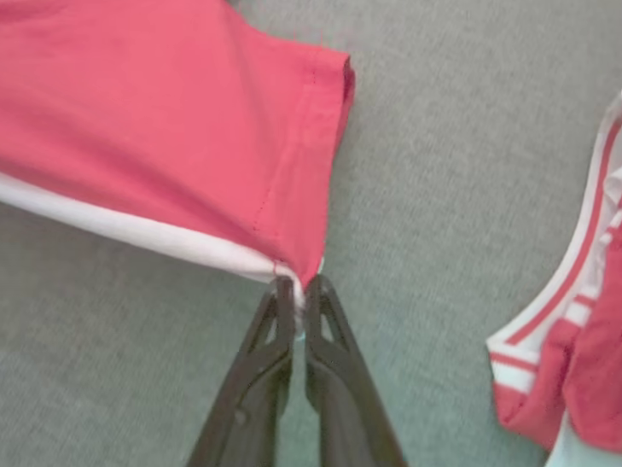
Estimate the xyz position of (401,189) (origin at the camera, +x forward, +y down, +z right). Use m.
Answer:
(0.190, -0.019, 0.040)

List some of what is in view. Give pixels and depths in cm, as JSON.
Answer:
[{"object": "garment", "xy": [89, 111], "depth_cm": 17.1}]

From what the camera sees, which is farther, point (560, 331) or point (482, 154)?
point (482, 154)

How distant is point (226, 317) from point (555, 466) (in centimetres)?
12.9

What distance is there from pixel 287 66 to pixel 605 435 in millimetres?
192

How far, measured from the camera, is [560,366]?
15.2cm

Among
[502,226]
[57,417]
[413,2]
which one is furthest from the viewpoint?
[413,2]

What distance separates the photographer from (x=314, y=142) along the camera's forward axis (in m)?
0.178

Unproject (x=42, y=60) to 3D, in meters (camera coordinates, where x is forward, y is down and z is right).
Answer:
(0.194, -0.081, -0.126)

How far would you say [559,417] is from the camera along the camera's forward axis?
146mm

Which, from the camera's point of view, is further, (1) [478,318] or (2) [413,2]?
(2) [413,2]

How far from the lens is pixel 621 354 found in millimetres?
146

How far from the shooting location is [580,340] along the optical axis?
0.497 ft

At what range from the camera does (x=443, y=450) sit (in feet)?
0.493

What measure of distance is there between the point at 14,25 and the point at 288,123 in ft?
0.513

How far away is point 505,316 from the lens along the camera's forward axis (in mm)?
169

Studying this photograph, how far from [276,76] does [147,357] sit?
0.137m

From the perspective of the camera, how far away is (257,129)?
17.8 centimetres
